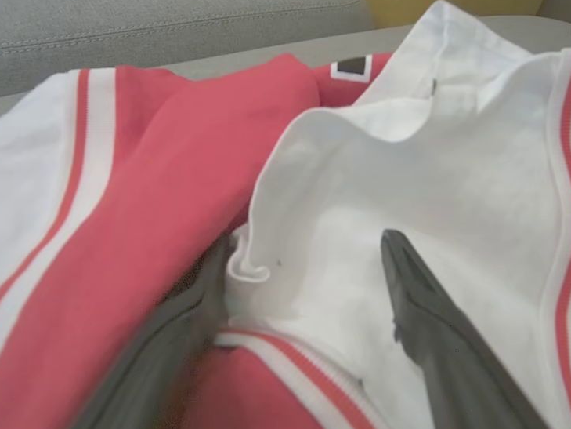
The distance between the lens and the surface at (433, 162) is 106 mm.
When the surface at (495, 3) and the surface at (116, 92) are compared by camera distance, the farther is the surface at (495, 3).
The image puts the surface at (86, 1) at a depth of 397 mm.
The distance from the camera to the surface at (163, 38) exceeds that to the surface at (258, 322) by 318 mm.
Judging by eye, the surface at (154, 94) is 155 mm from the camera.
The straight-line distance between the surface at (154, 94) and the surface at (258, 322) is 105 mm.
